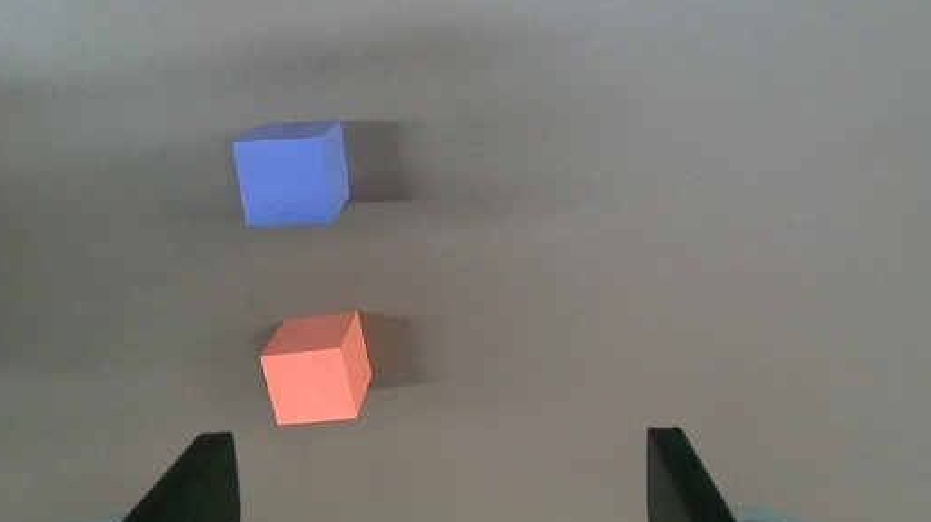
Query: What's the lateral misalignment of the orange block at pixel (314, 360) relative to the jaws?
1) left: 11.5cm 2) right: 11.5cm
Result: 1) left: 11.5cm
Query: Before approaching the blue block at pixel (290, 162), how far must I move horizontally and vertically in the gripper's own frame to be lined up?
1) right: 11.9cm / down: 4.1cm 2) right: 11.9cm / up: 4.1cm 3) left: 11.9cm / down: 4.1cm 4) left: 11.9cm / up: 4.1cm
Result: 4) left: 11.9cm / up: 4.1cm
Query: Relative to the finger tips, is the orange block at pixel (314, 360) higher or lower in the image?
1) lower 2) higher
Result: 2) higher
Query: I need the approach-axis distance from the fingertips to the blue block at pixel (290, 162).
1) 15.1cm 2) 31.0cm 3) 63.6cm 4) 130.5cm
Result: 2) 31.0cm
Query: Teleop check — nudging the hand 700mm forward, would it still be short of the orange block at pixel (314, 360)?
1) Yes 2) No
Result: 2) No
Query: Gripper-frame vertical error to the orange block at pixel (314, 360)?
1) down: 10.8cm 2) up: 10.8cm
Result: 1) down: 10.8cm
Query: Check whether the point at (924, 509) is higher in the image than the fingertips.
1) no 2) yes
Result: 1) no
